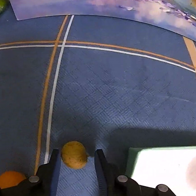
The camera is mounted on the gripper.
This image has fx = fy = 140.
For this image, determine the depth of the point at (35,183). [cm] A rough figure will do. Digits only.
6
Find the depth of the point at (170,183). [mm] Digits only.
119
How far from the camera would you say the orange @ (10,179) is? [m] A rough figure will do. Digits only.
0.09
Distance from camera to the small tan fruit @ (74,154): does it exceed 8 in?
no
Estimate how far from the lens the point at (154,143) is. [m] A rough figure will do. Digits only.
0.13
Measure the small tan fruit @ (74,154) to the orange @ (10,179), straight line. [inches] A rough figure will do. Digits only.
3
